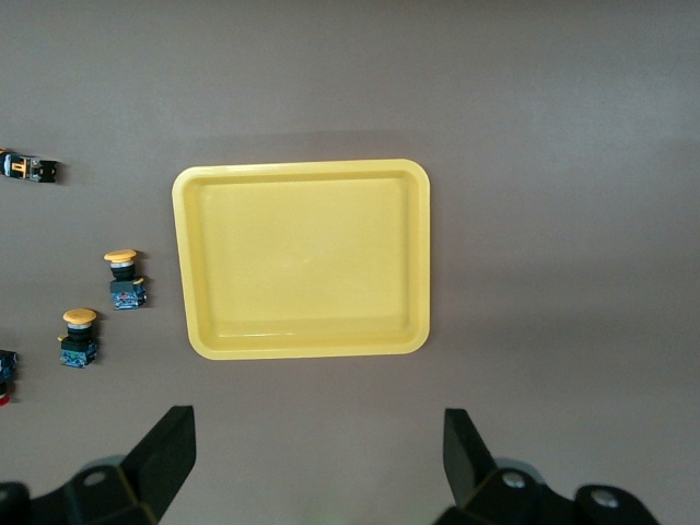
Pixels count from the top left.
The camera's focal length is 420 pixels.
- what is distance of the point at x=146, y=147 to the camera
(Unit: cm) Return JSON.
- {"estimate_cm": 56.1}
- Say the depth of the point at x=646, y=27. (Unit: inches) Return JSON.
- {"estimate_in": 20.9}
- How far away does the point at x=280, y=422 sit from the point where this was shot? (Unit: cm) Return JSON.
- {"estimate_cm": 64.1}
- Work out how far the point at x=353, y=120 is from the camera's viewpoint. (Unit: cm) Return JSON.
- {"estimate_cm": 55.4}
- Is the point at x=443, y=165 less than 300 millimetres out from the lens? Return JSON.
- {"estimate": false}
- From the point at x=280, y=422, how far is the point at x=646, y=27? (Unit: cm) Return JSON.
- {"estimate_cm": 73.2}
